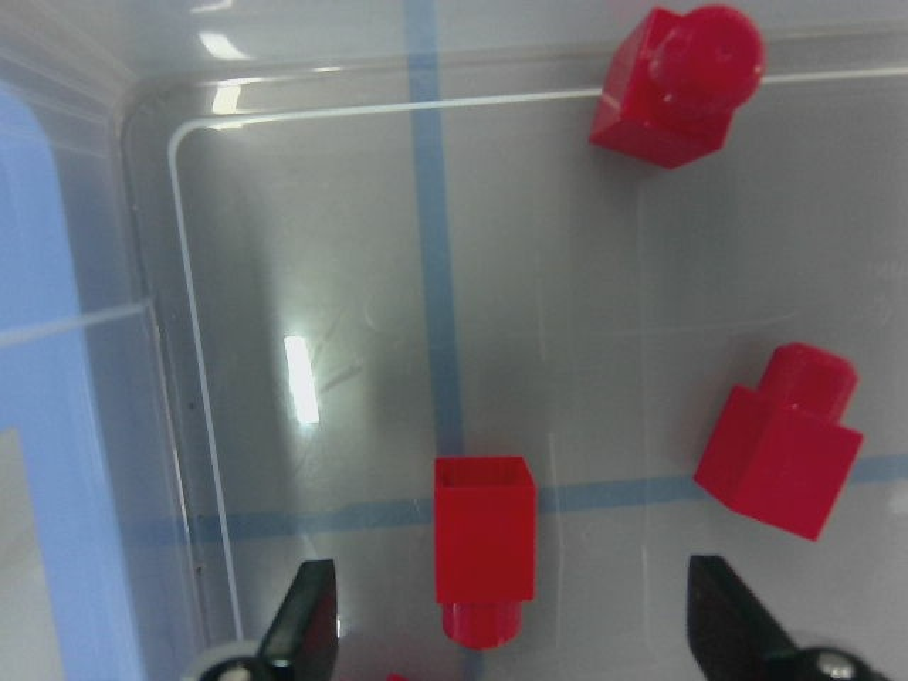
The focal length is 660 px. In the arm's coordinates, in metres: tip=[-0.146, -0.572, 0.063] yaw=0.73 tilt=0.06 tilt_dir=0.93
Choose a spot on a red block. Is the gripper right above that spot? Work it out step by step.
Red block: at (781, 454)
Spot straight below the gripper: (493, 522)
Gap right in the image ≈ 0.087 m
Gap up in the image ≈ 0.018 m
Image right, in the arm's axes = (cos(yaw), sin(yaw)) = (cos(0.73), sin(0.73)) = (0.745, 0.667)
Image up, in the arm's axes = (-sin(yaw), cos(yaw)) = (-0.667, 0.745)
Move = gap right × image right + gap up × image up = 0.087 × (0.745, 0.667) + 0.018 × (-0.667, 0.745) = (0.053, 0.071) m
New position = tip + move = (-0.146, -0.572) + (0.053, 0.071) = (-0.093, -0.501) m
Distance to move = √(0.053² + 0.071²) = 0.089 m
Lined up (within 0.02 m)? 0.089 ≥ 0.02, so no
